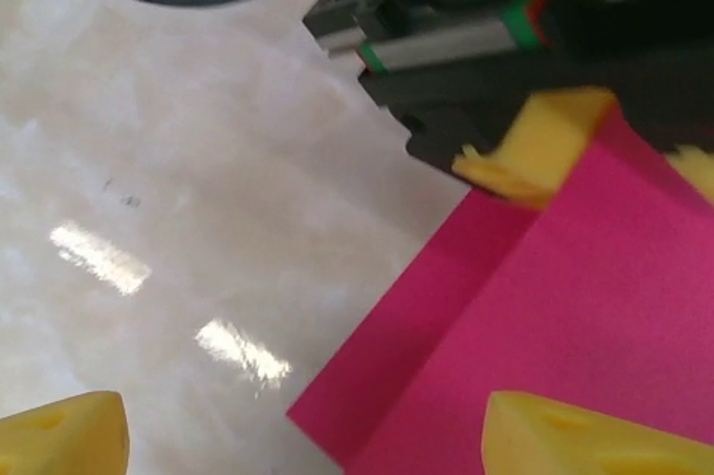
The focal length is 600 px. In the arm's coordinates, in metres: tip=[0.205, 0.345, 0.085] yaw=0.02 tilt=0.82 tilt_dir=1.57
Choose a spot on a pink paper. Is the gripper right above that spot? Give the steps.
Pink paper: at (633, 309)
Where the gripper would land: (299, 421)
Error right in the image ≈ 0.076 m
Error up in the image ≈ 0.023 m
Image right, in the arm's axes = (cos(yaw), sin(yaw)) = (cos(0.02), sin(0.02)) = (1.000, 0.020)
Image up, in the arm's axes = (-sin(yaw), cos(yaw)) = (-0.020, 1.000)
Move = error right * image right + error up * image up = 0.076 * (1.000, 0.020) + 0.023 * (-0.020, 1.000) = (0.076, 0.025) m
Target = tip + move = (0.205, 0.345) + (0.076, 0.025) = (0.281, 0.370) m
Length of the move = sqrt(0.076^2 + 0.025^2) = 0.080 m
Lined up (within 0.02 m)? 0.080 >= 0.02, so no
